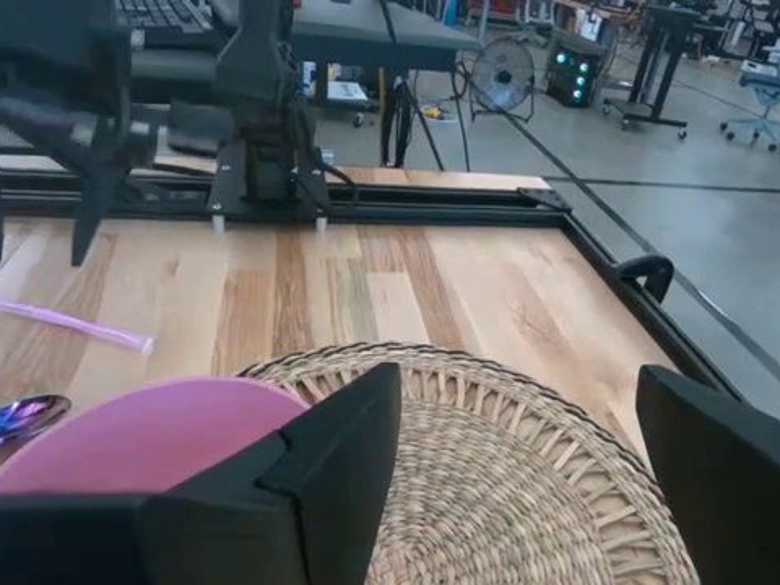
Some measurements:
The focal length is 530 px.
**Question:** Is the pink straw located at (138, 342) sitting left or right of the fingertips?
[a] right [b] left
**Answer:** [b]

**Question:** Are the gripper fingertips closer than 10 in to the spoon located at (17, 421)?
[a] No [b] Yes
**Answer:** [a]

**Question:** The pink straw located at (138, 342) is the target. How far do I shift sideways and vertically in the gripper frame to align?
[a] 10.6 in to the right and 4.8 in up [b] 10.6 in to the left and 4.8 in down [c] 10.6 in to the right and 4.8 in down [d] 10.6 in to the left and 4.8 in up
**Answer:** [b]

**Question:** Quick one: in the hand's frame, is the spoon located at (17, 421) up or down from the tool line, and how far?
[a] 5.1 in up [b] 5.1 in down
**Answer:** [b]

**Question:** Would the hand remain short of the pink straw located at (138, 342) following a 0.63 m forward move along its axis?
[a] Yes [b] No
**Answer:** [b]

